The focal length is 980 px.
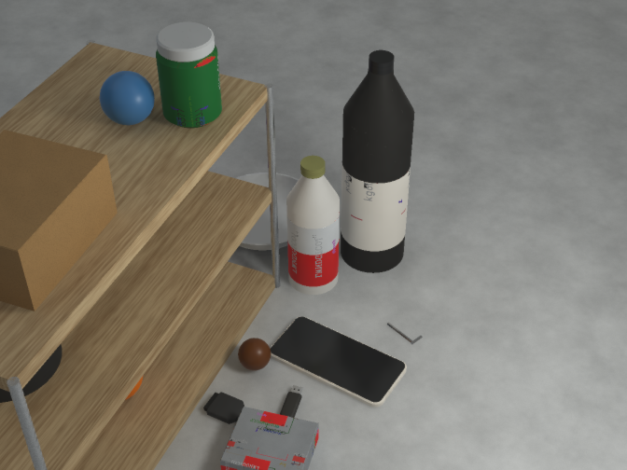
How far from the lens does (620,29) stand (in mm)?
1819

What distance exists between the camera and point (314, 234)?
122.8 cm

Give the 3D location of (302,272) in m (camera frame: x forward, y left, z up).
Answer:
(1.276, 0.014, -0.049)

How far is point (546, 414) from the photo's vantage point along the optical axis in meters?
1.148

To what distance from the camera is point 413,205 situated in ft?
4.713

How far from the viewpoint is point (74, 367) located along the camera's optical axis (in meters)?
0.989

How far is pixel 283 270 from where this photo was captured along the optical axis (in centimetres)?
133.4

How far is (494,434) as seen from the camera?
1.128 meters

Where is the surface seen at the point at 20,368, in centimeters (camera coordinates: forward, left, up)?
(79.4, 23.6, -10.8)

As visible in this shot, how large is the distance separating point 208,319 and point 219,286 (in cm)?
6.0

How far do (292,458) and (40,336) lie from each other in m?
0.360

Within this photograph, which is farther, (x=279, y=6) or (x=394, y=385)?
(x=279, y=6)

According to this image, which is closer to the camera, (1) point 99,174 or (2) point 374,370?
(1) point 99,174

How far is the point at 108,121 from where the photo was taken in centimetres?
105.2

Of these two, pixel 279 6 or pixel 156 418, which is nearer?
pixel 156 418

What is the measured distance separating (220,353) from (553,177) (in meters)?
0.604

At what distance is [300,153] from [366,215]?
0.300 m
